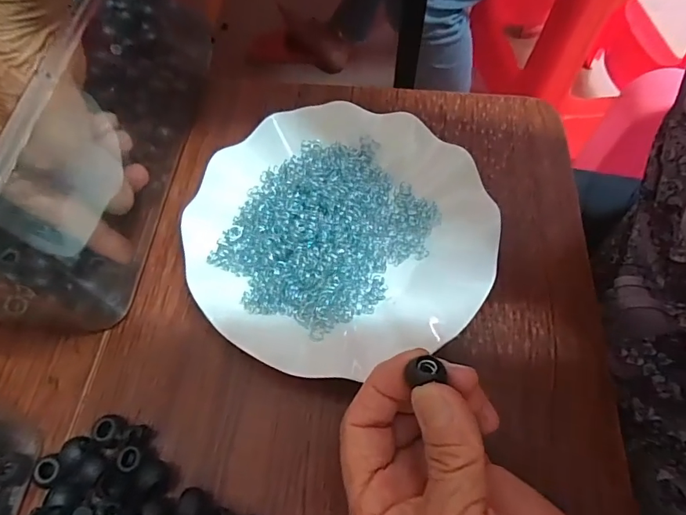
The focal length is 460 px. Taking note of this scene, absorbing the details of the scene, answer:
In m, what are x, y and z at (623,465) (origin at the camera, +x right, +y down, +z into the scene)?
(0.140, 0.104, 0.233)

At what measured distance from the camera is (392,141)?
0.31 metres

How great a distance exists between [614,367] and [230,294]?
24.9 centimetres

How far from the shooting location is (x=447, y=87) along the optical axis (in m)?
0.77

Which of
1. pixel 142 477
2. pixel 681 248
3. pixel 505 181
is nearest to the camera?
pixel 681 248

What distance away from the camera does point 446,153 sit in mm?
301

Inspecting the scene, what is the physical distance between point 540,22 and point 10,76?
119.1cm

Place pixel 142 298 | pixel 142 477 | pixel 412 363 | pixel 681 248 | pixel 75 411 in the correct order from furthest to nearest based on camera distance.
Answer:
pixel 142 298
pixel 75 411
pixel 142 477
pixel 681 248
pixel 412 363

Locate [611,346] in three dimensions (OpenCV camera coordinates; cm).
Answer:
(17.6, 5.8, 30.2)

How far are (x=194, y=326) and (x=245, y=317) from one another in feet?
0.14

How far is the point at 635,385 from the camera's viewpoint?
289 mm

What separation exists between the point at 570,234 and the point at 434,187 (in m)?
0.10

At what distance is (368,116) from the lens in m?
0.32

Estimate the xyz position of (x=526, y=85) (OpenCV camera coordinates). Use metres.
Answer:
(0.321, -0.303, 0.794)

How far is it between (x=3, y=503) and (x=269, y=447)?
12.8 cm

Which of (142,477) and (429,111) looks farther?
(429,111)

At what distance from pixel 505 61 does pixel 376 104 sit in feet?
1.72

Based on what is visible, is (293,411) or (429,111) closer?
(293,411)

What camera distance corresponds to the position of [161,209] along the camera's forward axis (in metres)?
0.31

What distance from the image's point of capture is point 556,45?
0.73m

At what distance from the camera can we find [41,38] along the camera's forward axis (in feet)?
0.62

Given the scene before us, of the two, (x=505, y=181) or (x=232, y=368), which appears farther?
(x=505, y=181)

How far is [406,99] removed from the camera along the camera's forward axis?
1.167 ft
